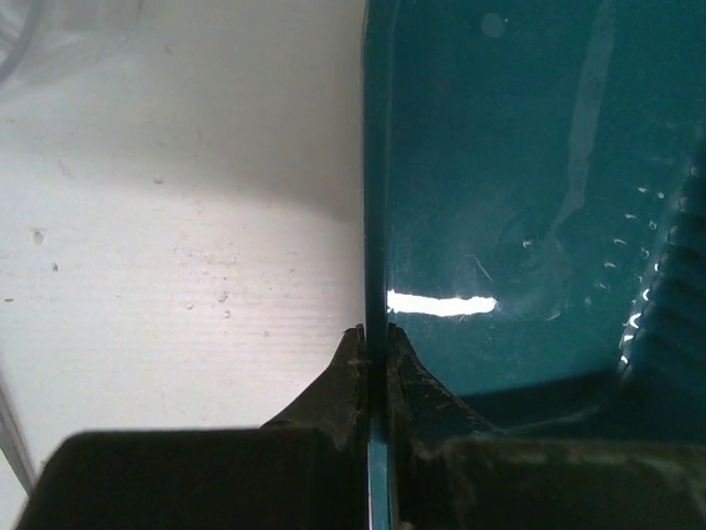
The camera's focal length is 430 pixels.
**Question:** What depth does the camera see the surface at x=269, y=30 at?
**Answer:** Around 14.4 cm.

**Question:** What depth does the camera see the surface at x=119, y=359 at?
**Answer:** Around 19.4 cm.

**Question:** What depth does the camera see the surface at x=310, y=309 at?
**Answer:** Around 19.3 cm.

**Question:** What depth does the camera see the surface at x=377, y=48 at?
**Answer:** Around 14.8 cm.

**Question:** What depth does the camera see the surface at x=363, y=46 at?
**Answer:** Around 14.9 cm.

